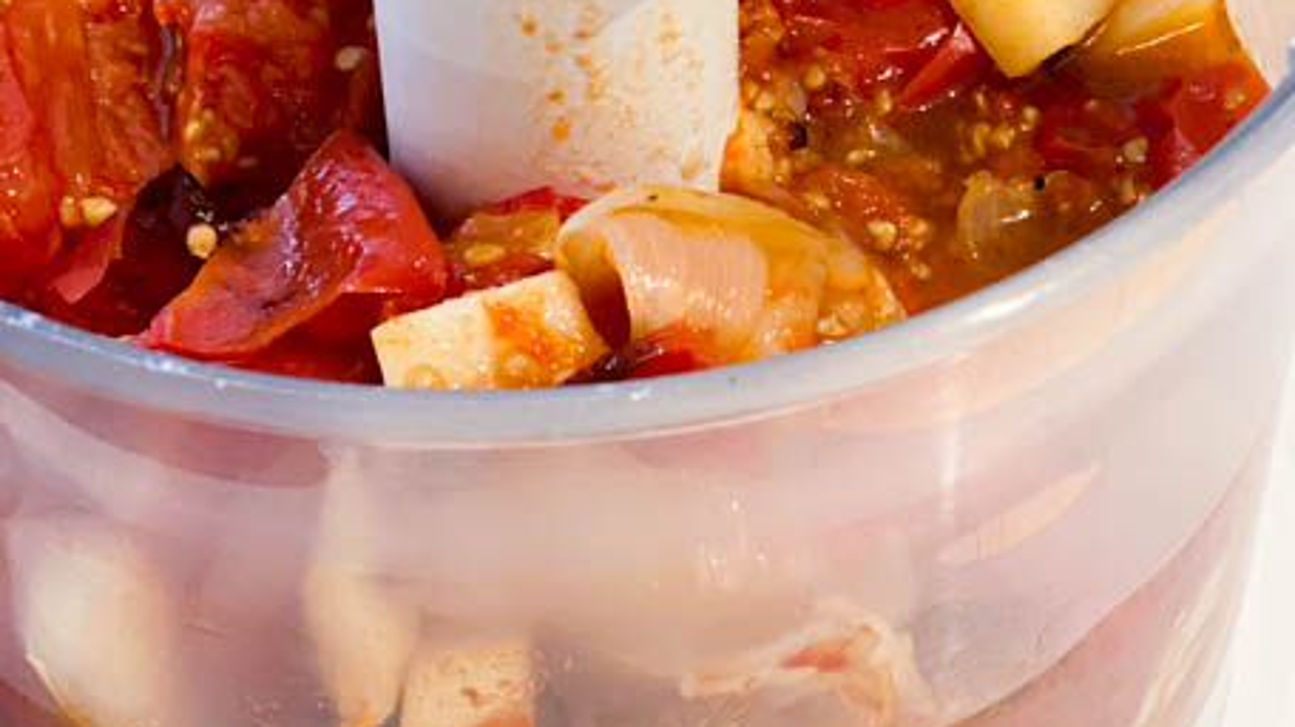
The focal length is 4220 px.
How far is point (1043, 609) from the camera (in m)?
0.439
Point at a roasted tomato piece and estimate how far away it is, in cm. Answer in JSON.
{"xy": [271, 15], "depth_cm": 48.5}
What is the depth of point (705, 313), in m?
0.437
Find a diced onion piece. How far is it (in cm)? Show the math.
Pixel: (722, 271)
Edges: (558, 239), (898, 308)
Span in the image = √((898 - 558)² + (308 - 239)²) = 347 px
Actual span ≈ 3.6 cm
Distance = focal length · actual span / span in the image = 4220 · 3.6 / 347 = 43.8 cm
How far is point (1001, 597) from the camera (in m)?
0.434
